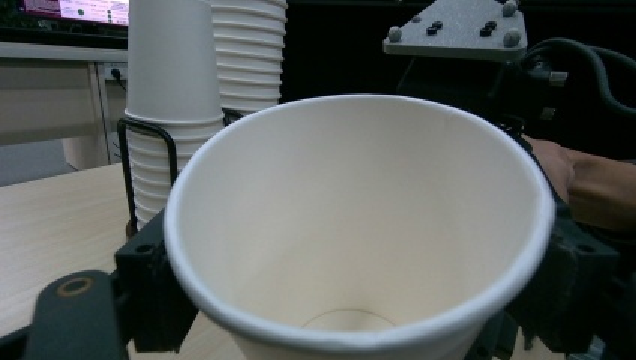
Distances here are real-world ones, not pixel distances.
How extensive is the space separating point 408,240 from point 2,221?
0.422m

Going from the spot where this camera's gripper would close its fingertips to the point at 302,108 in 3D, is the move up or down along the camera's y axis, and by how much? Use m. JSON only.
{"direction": "up", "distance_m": 0.030}

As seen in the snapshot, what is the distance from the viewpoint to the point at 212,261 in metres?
0.080

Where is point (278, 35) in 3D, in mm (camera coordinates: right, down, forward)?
(-43, -156, 348)

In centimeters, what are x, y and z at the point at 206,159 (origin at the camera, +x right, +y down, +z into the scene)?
(-2.8, -0.5, 8.2)

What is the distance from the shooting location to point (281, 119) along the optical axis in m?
0.099

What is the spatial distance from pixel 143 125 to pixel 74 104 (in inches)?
59.20

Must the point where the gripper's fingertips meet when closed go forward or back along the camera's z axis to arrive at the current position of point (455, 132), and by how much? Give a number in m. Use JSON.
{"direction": "back", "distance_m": 0.024}

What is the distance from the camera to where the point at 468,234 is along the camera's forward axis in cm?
8.9

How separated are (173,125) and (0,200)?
0.904ft

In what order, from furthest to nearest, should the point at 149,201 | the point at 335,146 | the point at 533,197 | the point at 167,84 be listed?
the point at 149,201
the point at 167,84
the point at 335,146
the point at 533,197

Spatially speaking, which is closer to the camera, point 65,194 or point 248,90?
point 248,90

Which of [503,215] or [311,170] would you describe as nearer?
[503,215]

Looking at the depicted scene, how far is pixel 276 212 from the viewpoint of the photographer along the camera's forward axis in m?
0.108

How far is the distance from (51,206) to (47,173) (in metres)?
1.541

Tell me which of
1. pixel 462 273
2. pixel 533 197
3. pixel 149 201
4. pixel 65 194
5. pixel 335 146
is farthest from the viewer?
pixel 65 194

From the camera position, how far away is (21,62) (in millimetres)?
1240

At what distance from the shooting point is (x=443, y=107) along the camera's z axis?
0.091m

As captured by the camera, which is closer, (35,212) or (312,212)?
(312,212)

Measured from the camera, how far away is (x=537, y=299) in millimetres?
71

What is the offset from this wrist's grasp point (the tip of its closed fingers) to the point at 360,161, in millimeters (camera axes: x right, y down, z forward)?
(5, -14, 1)

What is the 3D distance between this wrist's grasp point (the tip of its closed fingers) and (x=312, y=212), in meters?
0.014

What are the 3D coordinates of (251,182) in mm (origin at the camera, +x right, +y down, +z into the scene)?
(-20, 0, 96)

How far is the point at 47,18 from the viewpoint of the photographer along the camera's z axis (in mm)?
1521

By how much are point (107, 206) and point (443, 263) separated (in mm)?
405

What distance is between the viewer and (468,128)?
86mm
